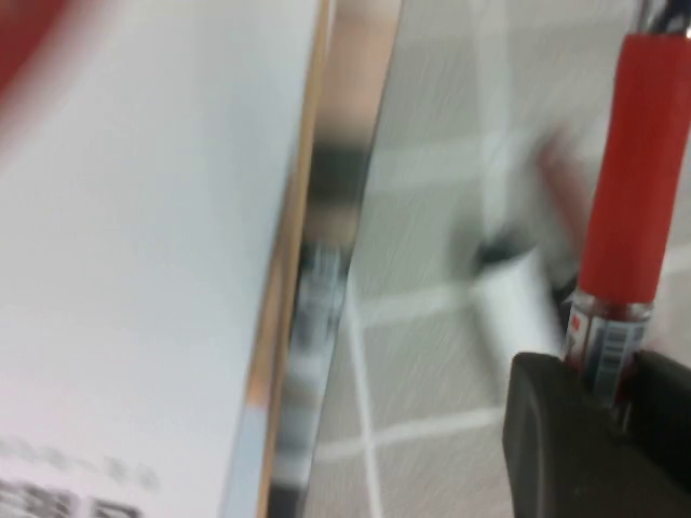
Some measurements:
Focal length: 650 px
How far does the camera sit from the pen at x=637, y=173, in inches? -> approx. 3.6 in
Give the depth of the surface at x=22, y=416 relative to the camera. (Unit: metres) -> approx. 0.194 m
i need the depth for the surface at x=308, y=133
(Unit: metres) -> approx. 0.191 m
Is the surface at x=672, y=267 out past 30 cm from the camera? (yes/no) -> no
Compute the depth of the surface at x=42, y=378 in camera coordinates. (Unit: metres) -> approx. 0.193 m
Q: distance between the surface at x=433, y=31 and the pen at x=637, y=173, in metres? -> approx. 0.123 m
